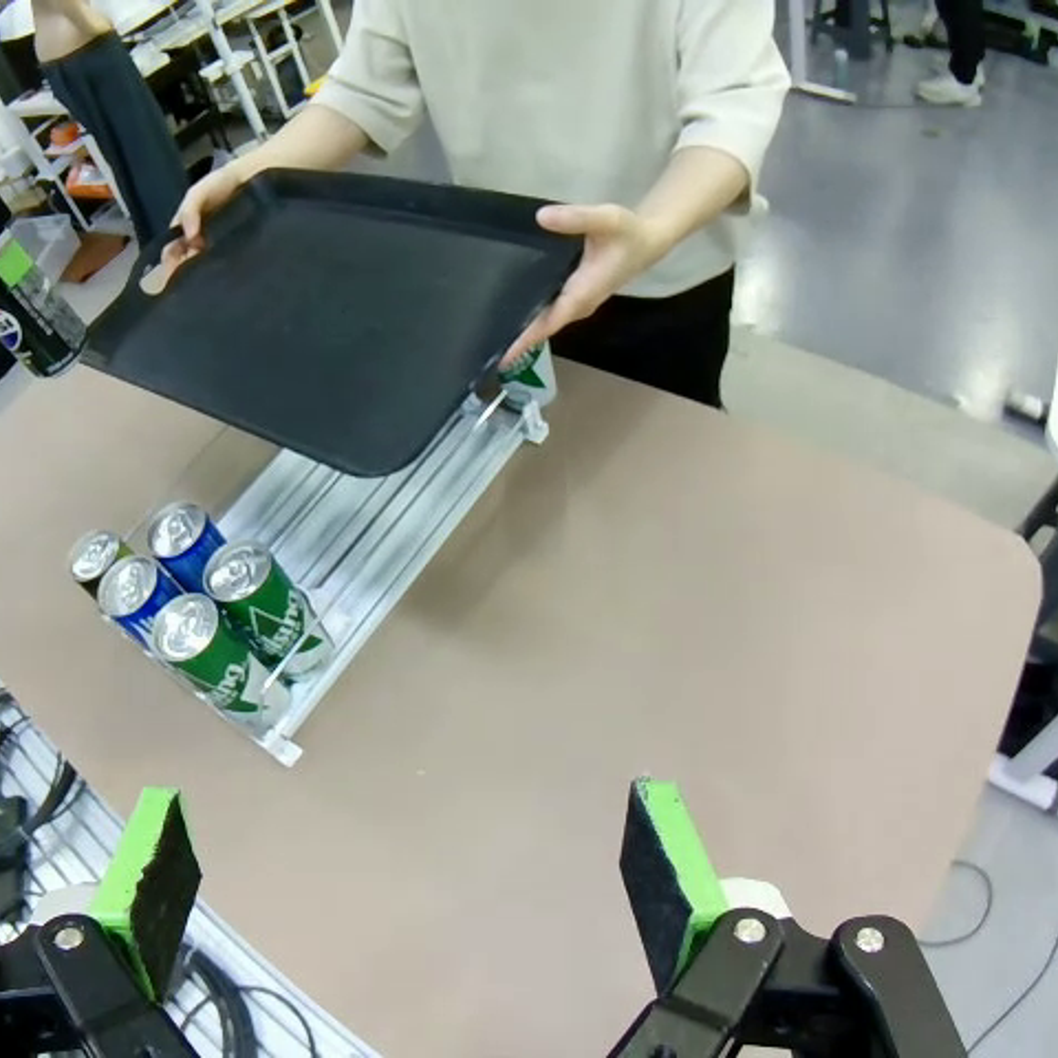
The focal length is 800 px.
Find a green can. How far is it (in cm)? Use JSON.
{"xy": [192, 640], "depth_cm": 52.2}
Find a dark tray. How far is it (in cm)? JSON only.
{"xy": [349, 303], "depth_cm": 61.1}
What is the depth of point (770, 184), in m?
2.303
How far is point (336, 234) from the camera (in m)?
0.677
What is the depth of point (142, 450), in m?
0.877
